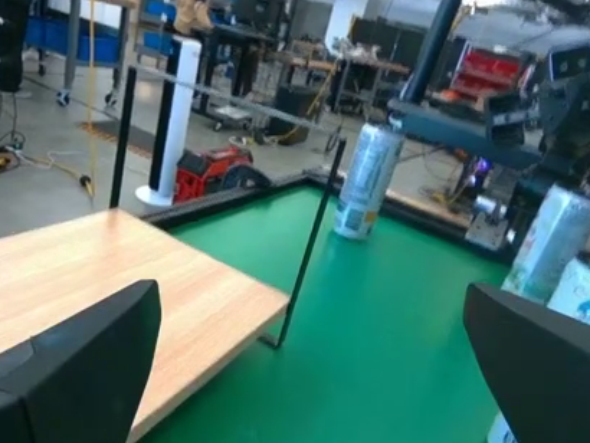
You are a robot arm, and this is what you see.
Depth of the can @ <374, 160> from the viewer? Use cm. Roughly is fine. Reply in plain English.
Measured from the camera, the can @ <374, 160> is 59 cm away.
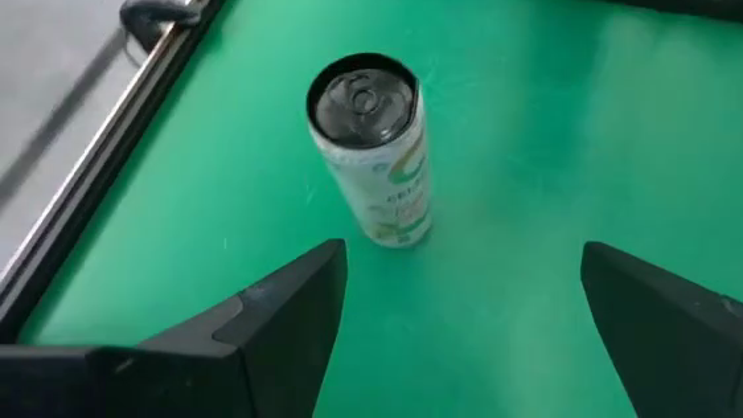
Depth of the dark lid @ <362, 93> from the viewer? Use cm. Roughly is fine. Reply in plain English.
Measured from the camera, the dark lid @ <362, 93> is 21 cm away.
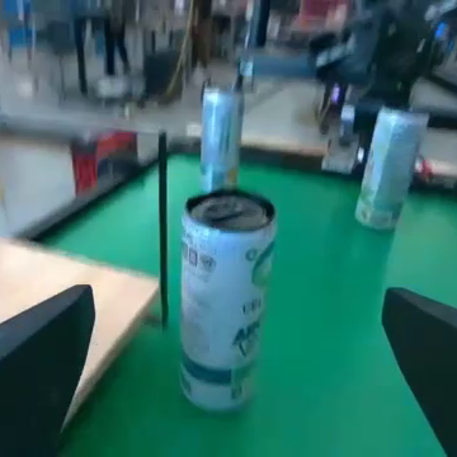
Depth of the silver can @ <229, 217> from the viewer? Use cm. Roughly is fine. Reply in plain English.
Measured from the camera, the silver can @ <229, 217> is 24 cm away.
